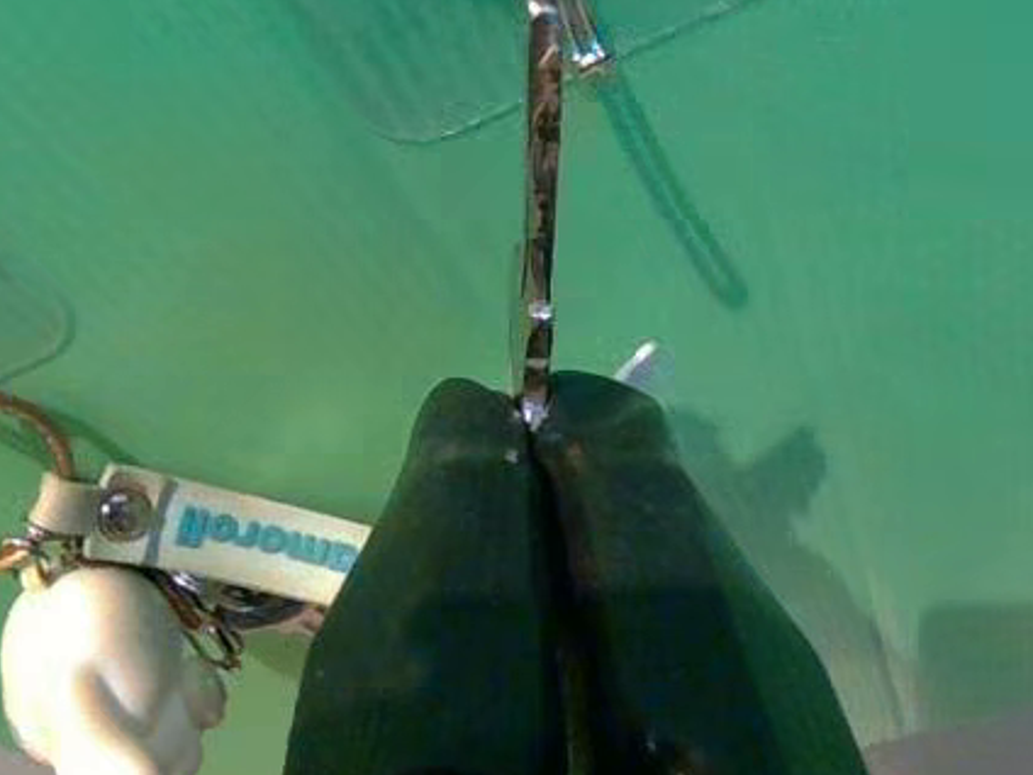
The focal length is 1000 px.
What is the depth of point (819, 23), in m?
0.10
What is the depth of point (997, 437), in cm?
18.4
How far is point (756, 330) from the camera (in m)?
0.15
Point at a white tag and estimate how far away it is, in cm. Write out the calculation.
Position in the image: (215, 532)
Opposite edges: (218, 579), (235, 493)
Apparent size = sqrt((235 - 218)^2 + (579 - 493)^2) = 88 px
Real size: about 1.4 cm
Depth = focal length * real size / apparent size = 1000 * 1.4 / 88 = 15.9 cm
